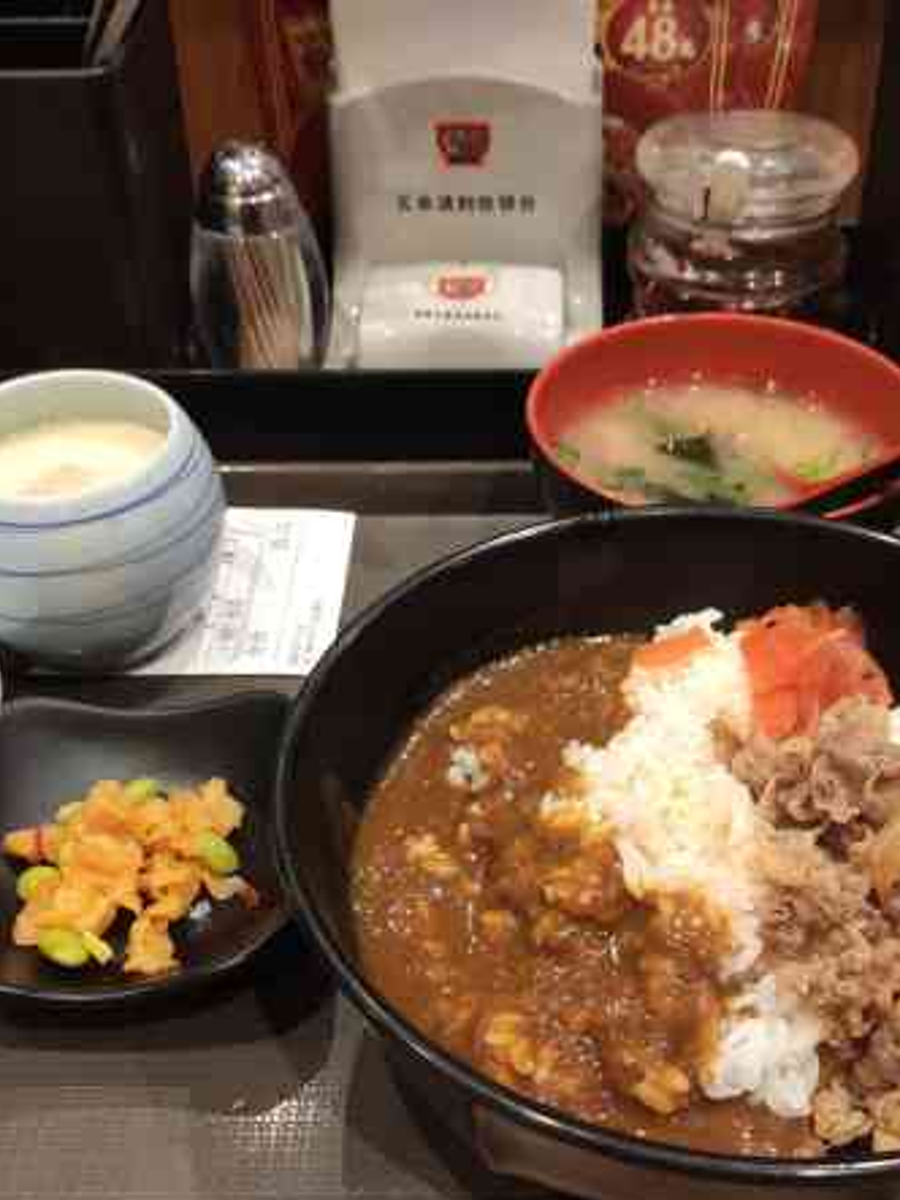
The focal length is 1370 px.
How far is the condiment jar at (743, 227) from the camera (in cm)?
52.0
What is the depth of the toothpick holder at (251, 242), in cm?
50.2
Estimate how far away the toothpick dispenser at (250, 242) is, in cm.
50.2
